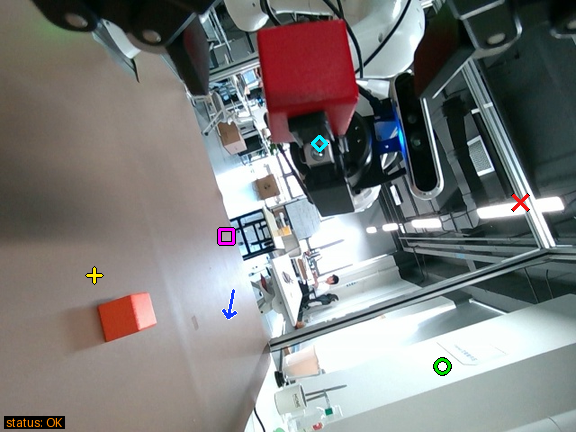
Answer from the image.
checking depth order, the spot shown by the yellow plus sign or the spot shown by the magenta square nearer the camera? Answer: spot shown by the yellow plus sign
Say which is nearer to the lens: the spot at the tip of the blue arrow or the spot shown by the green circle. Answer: spot at the tip of the blue arrow
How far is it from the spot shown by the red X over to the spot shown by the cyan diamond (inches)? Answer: 63.2
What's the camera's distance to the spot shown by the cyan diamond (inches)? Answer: 8.1
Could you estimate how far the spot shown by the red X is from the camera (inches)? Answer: 58.1
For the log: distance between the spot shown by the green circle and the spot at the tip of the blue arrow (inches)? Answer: 97.8
